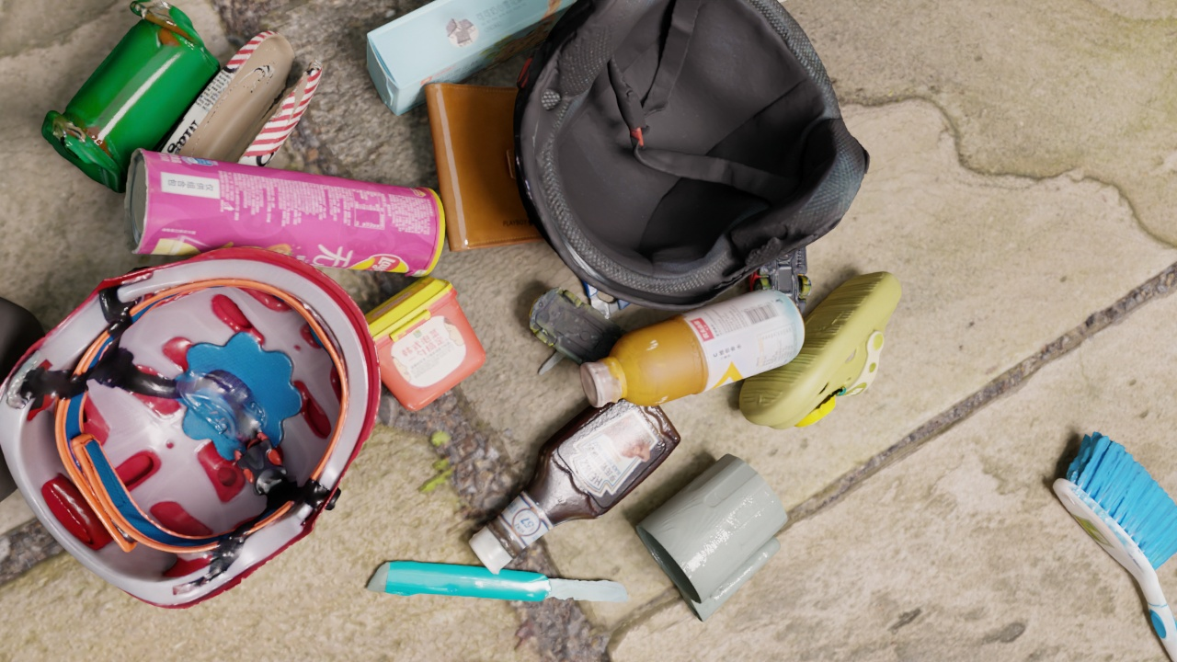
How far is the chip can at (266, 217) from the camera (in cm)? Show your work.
Edges: (124, 199), (443, 242)
Real size across the view ≈ 23.4 cm
Size in pixels = √((443 − 124)² + (242 − 199)²) = 322 px
Focal length ≈ 840 px
Depth = focal length × real size ÷ size in pixels = 840 × 23.4 ÷ 322 = 61.0 cm
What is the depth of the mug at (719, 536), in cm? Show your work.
Edges: (667, 576), (773, 492)
Real size across the view ≈ 11.8 cm
Size in pixels = √((773 − 667)² + (576 − 492)²) = 135 px
Depth = focal length × real size ÷ size in pixels = 840 × 11.8 ÷ 135 = 73.4 cm
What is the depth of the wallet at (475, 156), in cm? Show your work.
Edges: (469, 84), (495, 246)
Real size across the view ≈ 13.5 cm
Size in pixels = √((495 − 469)² + (246 − 84)²) = 164 px
Depth = focal length × real size ÷ size in pixels = 840 × 13.5 ÷ 164 = 69.1 cm
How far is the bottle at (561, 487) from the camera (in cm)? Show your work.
Edges: (477, 555), (661, 409)
Real size across the view ≈ 19.9 cm
Size in pixels = √((661 − 477)² + (555 − 409)²) = 235 px
Depth = focal length × real size ÷ size in pixels = 840 × 19.9 ÷ 235 = 71.1 cm
